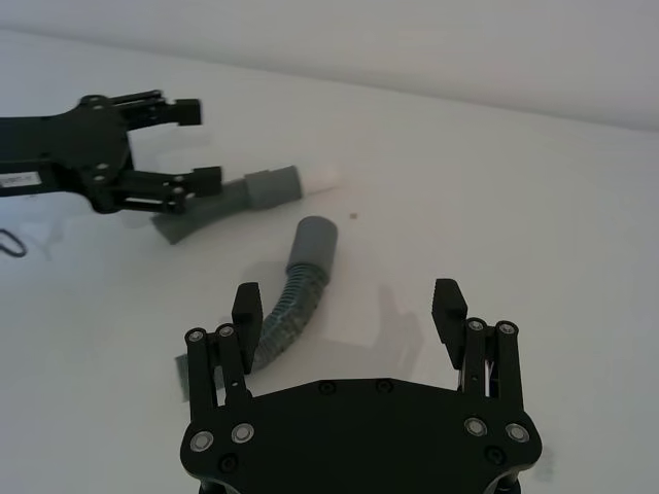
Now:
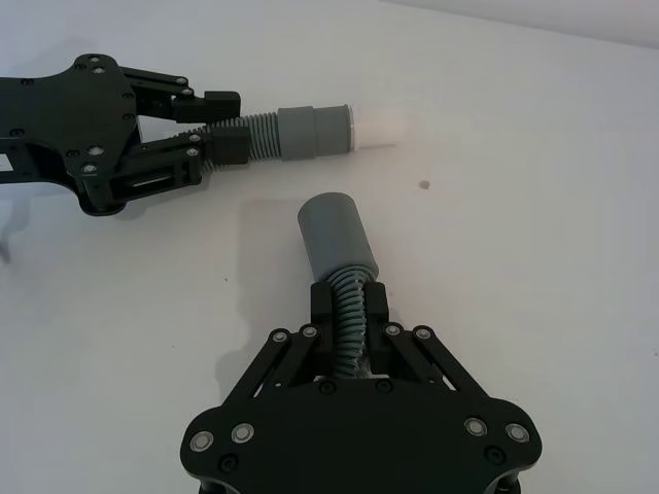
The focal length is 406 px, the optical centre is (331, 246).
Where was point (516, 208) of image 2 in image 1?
[416, 231]
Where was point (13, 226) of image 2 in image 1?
[51, 240]
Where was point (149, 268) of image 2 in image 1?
[151, 269]
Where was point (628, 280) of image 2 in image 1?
[488, 280]
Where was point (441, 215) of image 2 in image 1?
[362, 236]
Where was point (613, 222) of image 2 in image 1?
[483, 242]
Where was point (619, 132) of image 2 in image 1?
[496, 180]
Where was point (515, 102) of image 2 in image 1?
[425, 157]
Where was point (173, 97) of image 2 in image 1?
moved
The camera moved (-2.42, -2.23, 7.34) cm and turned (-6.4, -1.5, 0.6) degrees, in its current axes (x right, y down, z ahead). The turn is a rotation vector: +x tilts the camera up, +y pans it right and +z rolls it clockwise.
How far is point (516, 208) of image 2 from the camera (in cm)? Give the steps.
In image 1: (416, 231)
Lens distortion: small
With the camera's turn undone = (416, 231) rotated by (6.4, 1.5, -0.6) degrees = (428, 184)
Parallax in x = 428 - 516 = -88 px
Pixels from centre = 428 - 331 = 97 px
Depth = (focal length × move right - pixels from centre × move ahead) / parallax = (406 × (-2.42) - 97 × 7.34) / (-88) = (-982.52 - 711.98) / (-88) = -1694.5 / (-88) = 19.3 cm
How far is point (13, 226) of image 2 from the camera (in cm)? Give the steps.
In image 1: (51, 240)
Lens distortion: small
With the camera's turn undone = (51, 240) rotated by (6.4, 1.5, -0.6) degrees = (64, 198)
Parallax in x = 64 - 13 = 51 px
Pixels from centre = 64 - 331 = -267 px
Depth = (focal length × move right - pixels from centre × move ahead) / parallax = (406 × (-2.42) - (-267) × 7.34) / 51 = (-982.52 - (-1959.78)) / 51 = 977.26 / 51 = 19.2 cm
